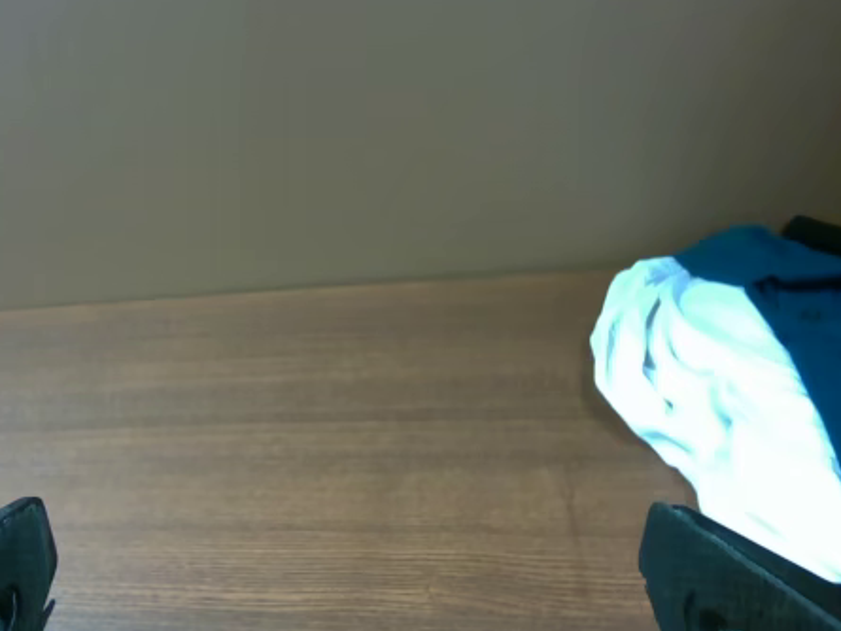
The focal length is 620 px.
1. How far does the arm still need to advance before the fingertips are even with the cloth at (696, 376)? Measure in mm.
268 millimetres
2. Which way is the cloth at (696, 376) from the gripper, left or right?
right
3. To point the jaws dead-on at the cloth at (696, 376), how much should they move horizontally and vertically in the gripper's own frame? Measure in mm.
214 millimetres right / 133 millimetres down
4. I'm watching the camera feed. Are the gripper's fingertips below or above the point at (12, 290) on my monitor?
below
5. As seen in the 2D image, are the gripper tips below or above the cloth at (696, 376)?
below
